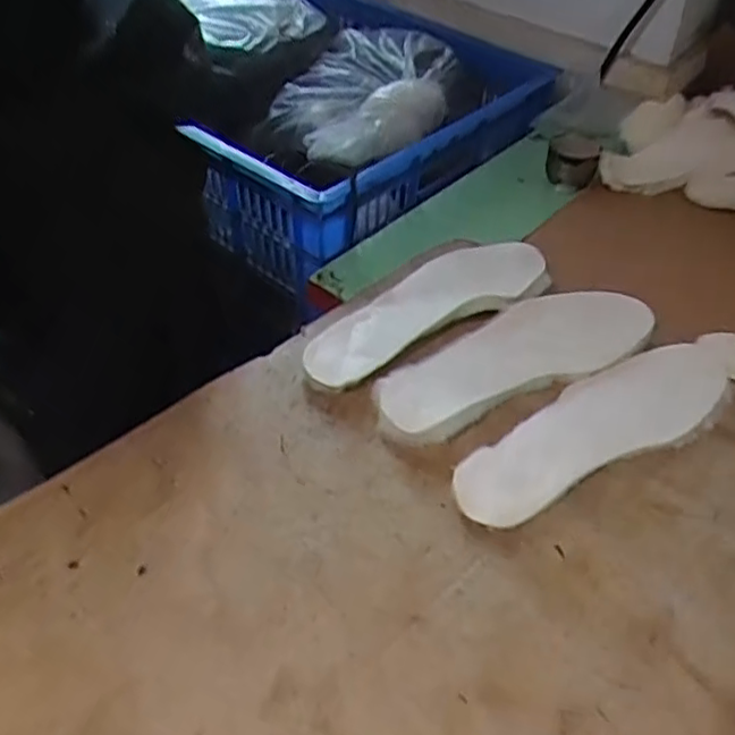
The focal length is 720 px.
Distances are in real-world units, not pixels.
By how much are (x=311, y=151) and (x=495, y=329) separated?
0.404 metres

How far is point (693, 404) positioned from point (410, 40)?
626 millimetres

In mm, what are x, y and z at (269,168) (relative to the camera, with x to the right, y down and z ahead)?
(-106, -214, 772)

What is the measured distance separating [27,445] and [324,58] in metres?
0.660

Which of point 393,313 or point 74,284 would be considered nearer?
point 393,313

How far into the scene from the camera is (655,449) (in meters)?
0.578

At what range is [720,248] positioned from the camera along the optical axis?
2.756 feet

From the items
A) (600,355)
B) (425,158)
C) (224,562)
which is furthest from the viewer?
(425,158)

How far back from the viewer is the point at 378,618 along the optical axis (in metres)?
0.495

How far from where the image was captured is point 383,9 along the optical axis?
1080 millimetres

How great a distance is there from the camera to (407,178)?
820 millimetres

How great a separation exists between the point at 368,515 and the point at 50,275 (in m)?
0.500

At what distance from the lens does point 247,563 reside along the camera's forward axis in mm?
525

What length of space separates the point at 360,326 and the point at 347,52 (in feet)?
1.728

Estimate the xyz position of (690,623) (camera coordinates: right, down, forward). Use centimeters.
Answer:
(21.9, 17.4, 48.7)

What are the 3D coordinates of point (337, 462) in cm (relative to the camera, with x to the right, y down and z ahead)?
(-2.4, 7.7, 58.0)

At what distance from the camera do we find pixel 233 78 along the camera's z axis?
0.967 meters

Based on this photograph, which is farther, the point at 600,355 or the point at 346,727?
the point at 600,355

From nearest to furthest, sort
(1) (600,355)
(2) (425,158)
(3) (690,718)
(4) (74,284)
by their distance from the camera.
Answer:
(3) (690,718) < (1) (600,355) < (4) (74,284) < (2) (425,158)

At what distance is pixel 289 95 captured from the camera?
96.2cm

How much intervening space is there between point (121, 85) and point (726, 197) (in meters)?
0.676

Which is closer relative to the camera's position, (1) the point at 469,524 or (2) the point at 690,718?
(2) the point at 690,718

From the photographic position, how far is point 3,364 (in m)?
0.855
